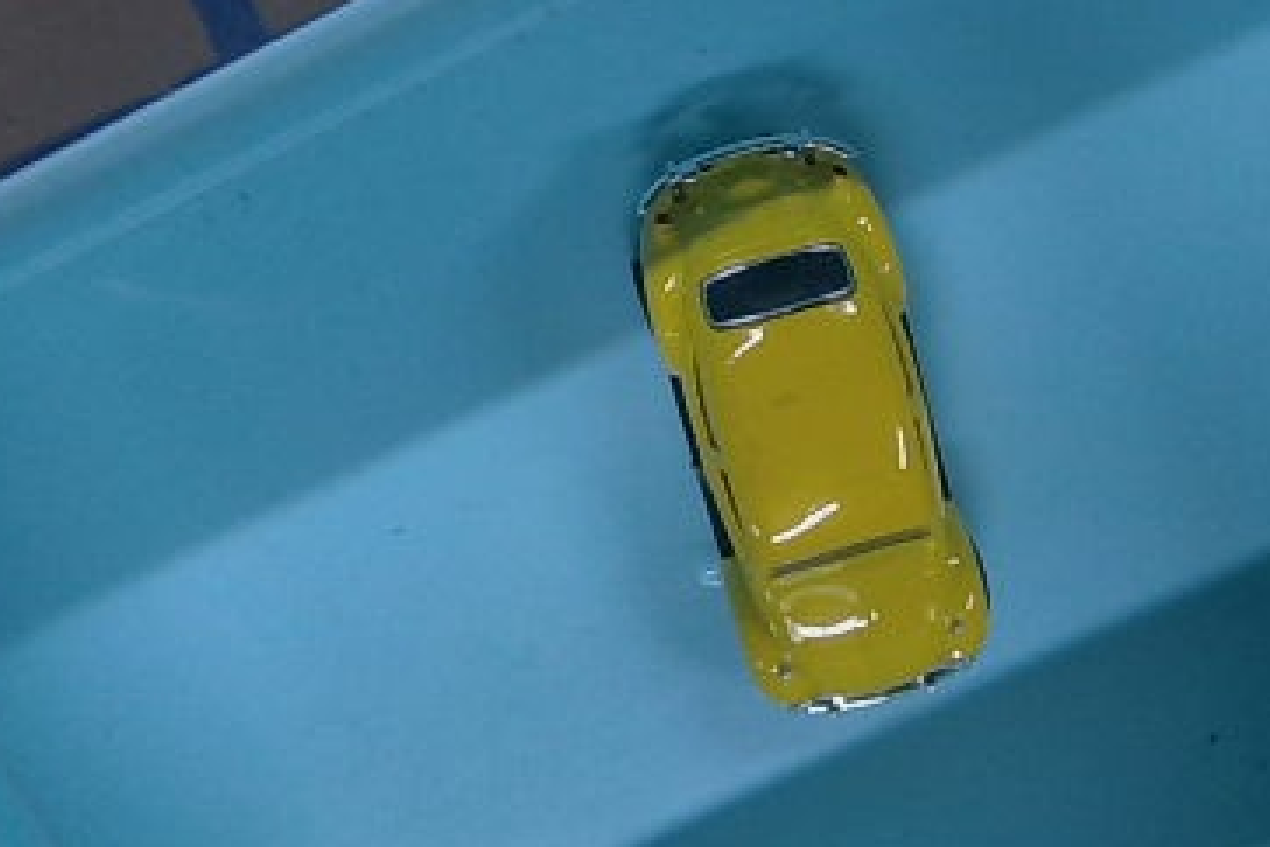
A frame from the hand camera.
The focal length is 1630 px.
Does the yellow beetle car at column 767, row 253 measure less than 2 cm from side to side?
No

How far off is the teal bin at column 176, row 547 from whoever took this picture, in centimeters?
Approx. 31.5 cm

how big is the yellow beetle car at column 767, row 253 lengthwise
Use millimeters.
Approx. 100 mm

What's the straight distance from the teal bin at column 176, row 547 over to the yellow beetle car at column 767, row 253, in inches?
Approx. 5.2 in

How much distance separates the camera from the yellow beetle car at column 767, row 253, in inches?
Approx. 10.8 in

